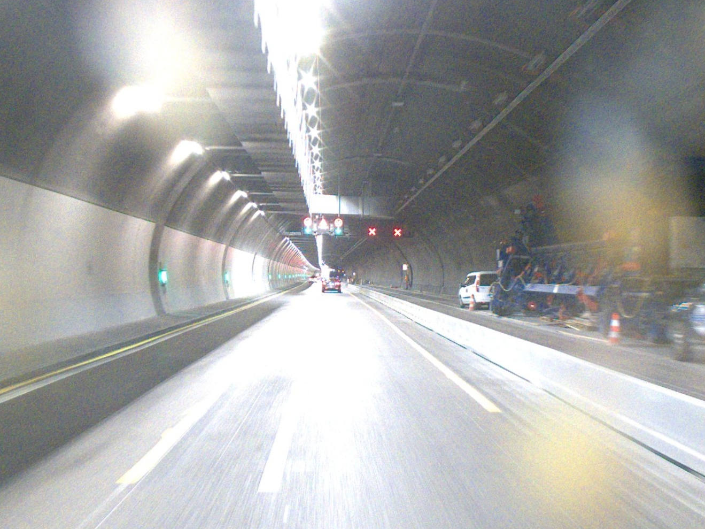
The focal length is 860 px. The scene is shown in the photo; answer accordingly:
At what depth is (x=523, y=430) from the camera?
344 inches

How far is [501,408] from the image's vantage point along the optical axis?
1027 cm

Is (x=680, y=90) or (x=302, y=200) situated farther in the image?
(x=302, y=200)

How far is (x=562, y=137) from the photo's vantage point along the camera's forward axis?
2993cm

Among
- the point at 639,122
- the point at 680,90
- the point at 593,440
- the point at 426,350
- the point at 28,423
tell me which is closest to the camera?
the point at 593,440

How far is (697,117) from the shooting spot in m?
21.3

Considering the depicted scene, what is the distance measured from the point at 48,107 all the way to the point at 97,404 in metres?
7.38

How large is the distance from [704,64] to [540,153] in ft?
47.4

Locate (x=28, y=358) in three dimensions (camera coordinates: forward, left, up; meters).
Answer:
(14.57, 5.48, -1.51)

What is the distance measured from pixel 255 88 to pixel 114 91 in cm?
295

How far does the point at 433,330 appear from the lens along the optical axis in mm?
25230

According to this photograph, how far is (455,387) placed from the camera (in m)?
12.4

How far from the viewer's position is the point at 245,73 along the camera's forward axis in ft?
57.1

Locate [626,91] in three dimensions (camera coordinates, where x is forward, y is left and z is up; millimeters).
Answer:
(22912, -7257, 4371)

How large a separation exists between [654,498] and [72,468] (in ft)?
14.7

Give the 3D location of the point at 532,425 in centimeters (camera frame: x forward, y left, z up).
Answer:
(917, -191, -163)

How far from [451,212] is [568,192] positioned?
25.3m

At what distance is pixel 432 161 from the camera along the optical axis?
155 ft

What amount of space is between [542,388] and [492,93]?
1910 centimetres

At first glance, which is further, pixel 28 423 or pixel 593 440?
pixel 28 423

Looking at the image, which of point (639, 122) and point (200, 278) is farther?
point (200, 278)

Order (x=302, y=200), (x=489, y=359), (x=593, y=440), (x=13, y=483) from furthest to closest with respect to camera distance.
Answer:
(x=302, y=200) → (x=489, y=359) → (x=593, y=440) → (x=13, y=483)

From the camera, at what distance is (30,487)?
20.7ft
